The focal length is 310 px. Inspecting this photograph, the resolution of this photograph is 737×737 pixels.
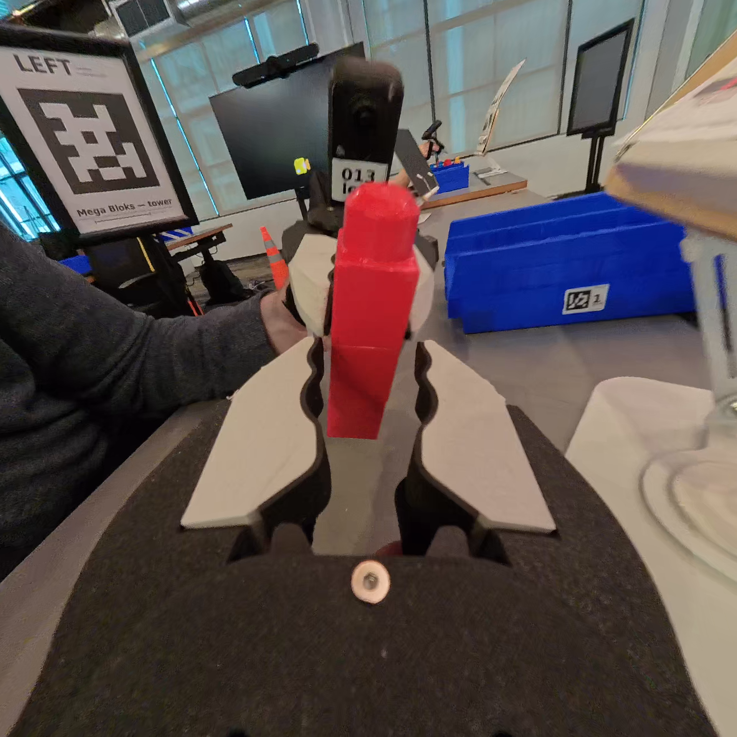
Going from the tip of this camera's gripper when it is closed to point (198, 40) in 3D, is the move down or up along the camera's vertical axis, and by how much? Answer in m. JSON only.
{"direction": "up", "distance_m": 4.371}

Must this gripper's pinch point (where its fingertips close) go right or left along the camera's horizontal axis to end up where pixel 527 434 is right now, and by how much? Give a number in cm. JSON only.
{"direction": "right", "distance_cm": 4.1}

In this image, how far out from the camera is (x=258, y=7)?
3777mm

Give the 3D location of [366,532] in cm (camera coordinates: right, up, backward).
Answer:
(-0.1, -11.0, -20.7)

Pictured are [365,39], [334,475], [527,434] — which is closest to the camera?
[527,434]

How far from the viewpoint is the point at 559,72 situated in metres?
3.622

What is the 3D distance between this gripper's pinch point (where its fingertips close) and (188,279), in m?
4.874

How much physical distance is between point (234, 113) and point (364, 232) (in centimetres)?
440.8

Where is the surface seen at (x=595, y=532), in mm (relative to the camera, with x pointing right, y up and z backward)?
(44, -32, -60)

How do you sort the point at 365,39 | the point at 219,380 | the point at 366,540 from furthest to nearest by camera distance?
the point at 365,39 > the point at 219,380 > the point at 366,540

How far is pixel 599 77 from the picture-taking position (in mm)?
1252

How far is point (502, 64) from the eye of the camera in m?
3.682

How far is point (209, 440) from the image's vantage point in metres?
0.078

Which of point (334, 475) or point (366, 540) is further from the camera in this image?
point (334, 475)

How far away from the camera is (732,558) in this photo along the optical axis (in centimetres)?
15.0

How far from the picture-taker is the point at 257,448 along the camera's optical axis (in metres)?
0.076

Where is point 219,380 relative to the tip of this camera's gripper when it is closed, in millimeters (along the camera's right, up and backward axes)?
(-179, -25, -227)

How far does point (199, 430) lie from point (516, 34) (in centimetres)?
542.6

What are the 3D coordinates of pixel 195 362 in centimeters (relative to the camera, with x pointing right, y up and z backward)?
(-20.3, 0.7, -36.4)

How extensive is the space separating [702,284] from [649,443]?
108 mm

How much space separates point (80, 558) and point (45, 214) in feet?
20.888

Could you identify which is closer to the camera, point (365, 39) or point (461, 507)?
point (461, 507)

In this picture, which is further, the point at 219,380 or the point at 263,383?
the point at 219,380

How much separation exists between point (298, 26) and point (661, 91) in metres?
4.316

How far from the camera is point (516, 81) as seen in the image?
3.737m

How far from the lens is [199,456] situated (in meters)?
0.073

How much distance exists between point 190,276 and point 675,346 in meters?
5.042
